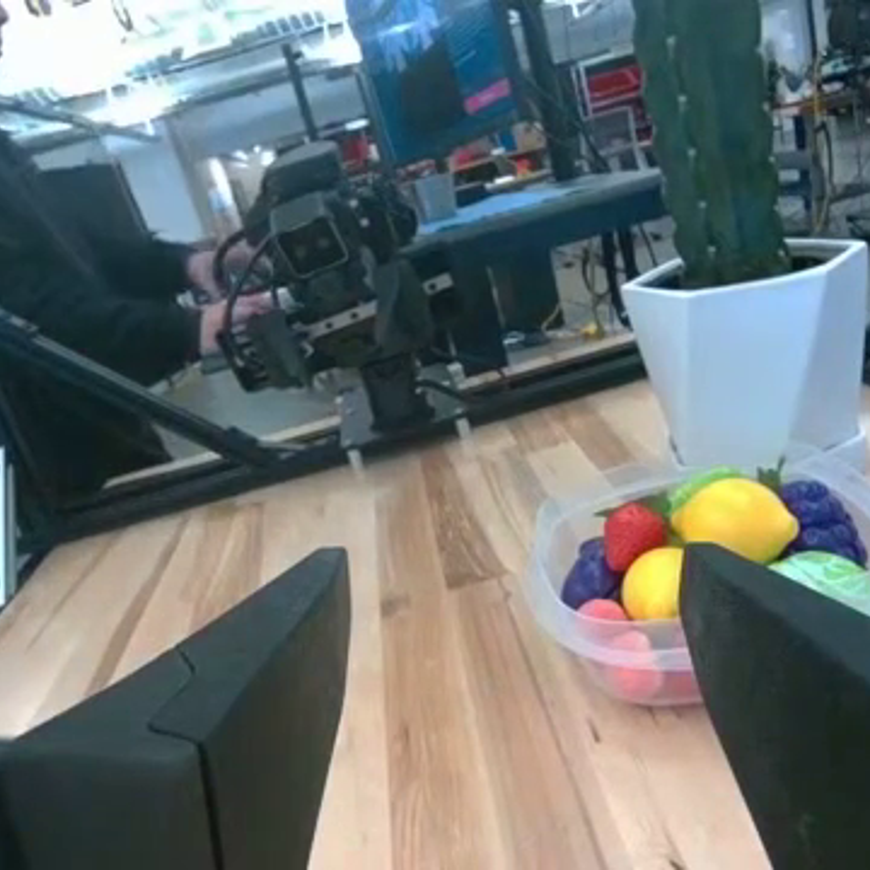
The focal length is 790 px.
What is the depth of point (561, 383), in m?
0.778
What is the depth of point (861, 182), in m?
4.907
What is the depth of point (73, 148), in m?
4.427
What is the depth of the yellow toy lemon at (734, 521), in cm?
35.1
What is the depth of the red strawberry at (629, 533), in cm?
38.3
